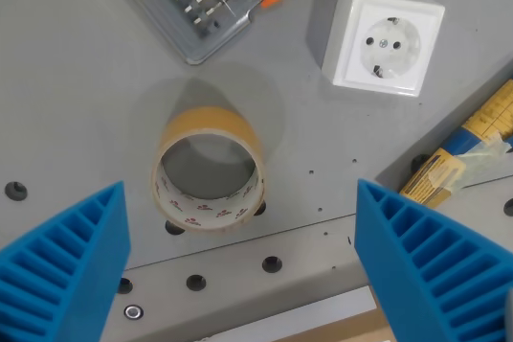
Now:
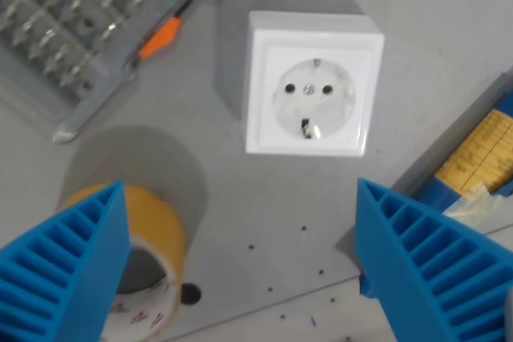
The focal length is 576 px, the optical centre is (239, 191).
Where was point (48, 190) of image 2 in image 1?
[164, 106]
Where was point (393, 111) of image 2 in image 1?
[436, 73]
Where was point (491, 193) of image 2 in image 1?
[503, 140]
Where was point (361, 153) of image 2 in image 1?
[417, 95]
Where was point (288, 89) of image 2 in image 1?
[368, 41]
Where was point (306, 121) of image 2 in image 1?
[378, 67]
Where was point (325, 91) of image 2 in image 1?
[395, 46]
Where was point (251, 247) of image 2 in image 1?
[311, 172]
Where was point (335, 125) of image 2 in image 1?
[400, 71]
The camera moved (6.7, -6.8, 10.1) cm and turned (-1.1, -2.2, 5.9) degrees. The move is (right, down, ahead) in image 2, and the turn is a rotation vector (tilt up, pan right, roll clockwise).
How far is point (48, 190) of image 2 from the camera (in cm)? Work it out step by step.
Same point in image 1: (164, 106)
Lens distortion: small
With the camera's turn undone = (164, 106) rotated by (1.1, 2.2, -5.9) degrees = (177, 102)
Disparity in x = 177 - 48 = 129 px
Pixels from centre = 177 - 239 = -62 px
Depth = (focal length · move right - pixels from centre · move ahead) / disparity = (576 · 6.7 - (-62) · 10.1) / 129 = (3859.2 - (-626.2)) / 129 = 4485.4 / 129 = 34.8 cm
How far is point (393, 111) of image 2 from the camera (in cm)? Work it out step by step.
Same point in image 1: (436, 73)
Lens distortion: small
With the camera's turn undone = (436, 73) rotated by (1.1, 2.2, -5.9) degrees = (448, 39)
Disparity in y = 39 - 111 = -72 px
Pixels from centre = 39 - 191 = -152 px
Depth = (focal length · move down - pixels from centre · move ahead) / disparity = (576 · (-6.8) - (-152) · 10.1) / (-72) = (-3916.8 - (-1535.2)) / (-72) = -2381.6 / (-72) = 33.1 cm
